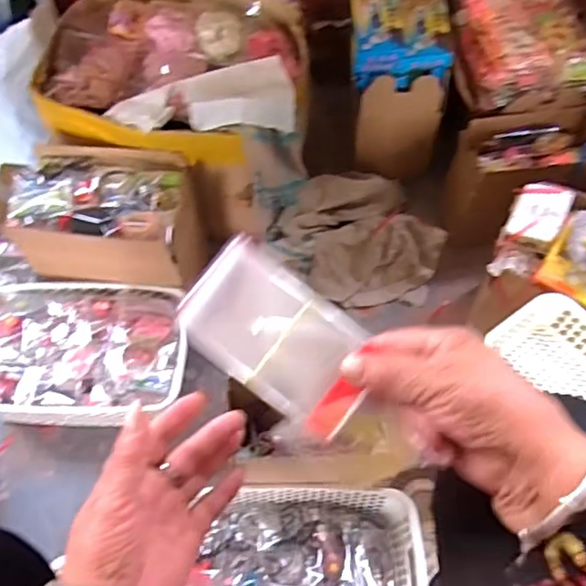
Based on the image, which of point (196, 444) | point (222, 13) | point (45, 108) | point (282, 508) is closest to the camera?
point (196, 444)

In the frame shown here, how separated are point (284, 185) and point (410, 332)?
0.566m

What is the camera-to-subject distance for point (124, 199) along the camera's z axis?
2.588ft

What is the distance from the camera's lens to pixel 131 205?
0.780 metres

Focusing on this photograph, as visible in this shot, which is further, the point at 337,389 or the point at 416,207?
the point at 416,207

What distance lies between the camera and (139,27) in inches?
35.70

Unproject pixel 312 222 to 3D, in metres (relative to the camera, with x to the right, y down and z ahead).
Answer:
(0.030, -0.112, 0.944)

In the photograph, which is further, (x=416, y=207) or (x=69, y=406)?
(x=416, y=207)

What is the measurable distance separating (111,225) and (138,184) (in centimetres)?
7.1

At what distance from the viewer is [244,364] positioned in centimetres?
34.8

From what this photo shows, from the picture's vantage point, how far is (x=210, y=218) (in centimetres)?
93.2

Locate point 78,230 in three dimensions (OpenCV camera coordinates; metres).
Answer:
(-0.282, -0.083, 0.761)

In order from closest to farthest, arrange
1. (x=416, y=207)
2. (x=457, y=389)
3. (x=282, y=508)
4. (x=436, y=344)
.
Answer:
(x=457, y=389) < (x=436, y=344) < (x=282, y=508) < (x=416, y=207)

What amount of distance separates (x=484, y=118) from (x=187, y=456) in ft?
2.477

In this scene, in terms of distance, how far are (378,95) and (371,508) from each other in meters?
0.609

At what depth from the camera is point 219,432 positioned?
0.382 meters

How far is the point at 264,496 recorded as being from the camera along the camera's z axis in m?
0.730

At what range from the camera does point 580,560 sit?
277mm

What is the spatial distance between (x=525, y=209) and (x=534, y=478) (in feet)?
1.802

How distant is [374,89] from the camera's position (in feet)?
3.022

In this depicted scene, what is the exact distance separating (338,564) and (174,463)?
418 mm

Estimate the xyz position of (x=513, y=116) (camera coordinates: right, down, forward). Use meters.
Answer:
(0.334, -0.268, 0.912)

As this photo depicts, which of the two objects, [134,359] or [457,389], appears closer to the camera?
[457,389]
